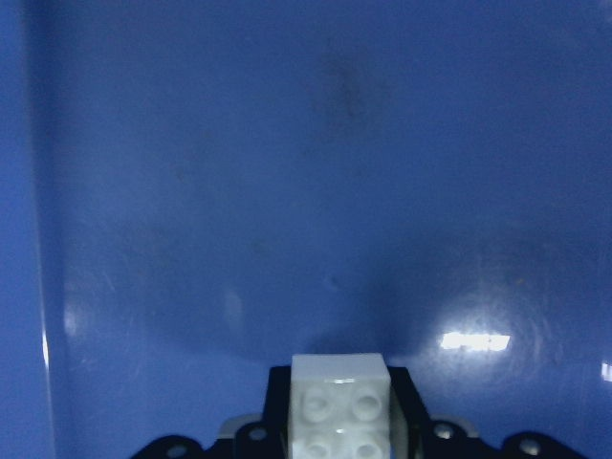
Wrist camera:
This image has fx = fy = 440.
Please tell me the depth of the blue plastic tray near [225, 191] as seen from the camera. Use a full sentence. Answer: In camera coordinates, the blue plastic tray near [225, 191] has a depth of 16.1 centimetres.
